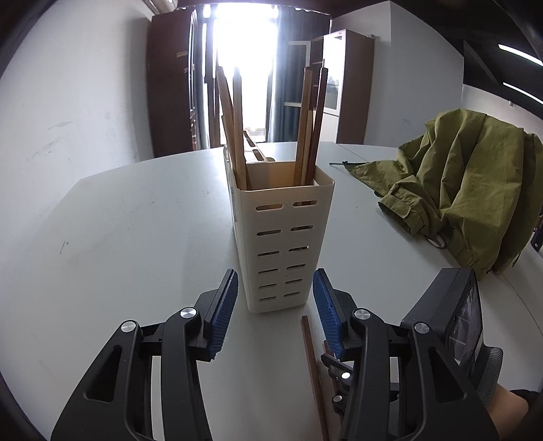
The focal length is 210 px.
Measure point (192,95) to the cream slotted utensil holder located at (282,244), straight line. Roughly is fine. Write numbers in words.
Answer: two hundred fifty-one centimetres
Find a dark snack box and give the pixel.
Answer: can't see any dark snack box
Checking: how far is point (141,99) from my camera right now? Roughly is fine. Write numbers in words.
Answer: one hundred thirty-five centimetres
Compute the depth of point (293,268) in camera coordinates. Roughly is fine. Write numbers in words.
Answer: twenty centimetres
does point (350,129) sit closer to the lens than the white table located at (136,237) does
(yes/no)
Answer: no
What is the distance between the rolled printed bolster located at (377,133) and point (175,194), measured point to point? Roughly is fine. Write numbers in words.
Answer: not in this picture
